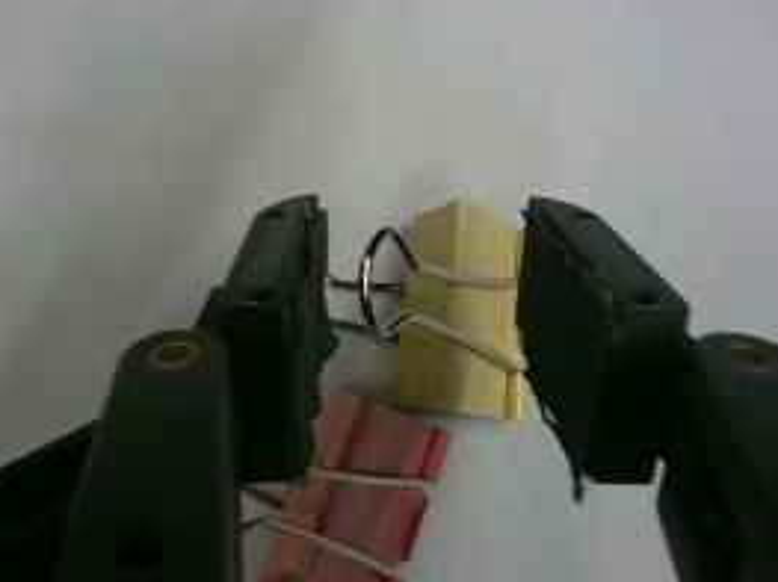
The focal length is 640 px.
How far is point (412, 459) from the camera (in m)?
0.129
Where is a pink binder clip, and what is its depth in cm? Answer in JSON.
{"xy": [347, 524], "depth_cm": 12.2}
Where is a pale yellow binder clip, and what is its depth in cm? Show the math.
Location: (462, 361)
Endpoints: (423, 218), (430, 410)
Apparent span = √((430 - 423)² + (410 - 218)²) = 192 px
Real span ≈ 4.0 cm
Distance from the camera = focal length × real span / apparent span = 640 × 4.0 / 192 = 13.3 cm
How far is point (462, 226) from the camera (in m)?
0.128
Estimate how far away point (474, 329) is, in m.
0.130
